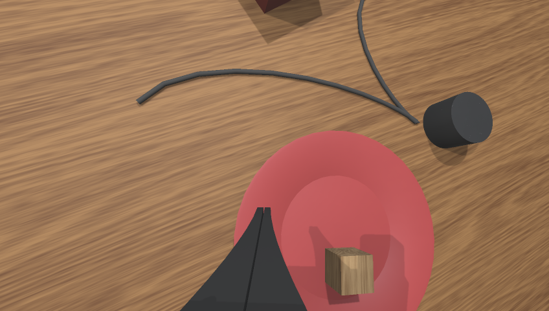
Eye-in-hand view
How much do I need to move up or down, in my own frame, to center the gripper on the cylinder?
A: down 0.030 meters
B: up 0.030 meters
B
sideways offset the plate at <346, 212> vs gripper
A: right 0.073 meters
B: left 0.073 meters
A
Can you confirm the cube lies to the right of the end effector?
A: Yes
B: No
A
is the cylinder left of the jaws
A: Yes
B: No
B
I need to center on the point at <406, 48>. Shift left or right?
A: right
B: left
A
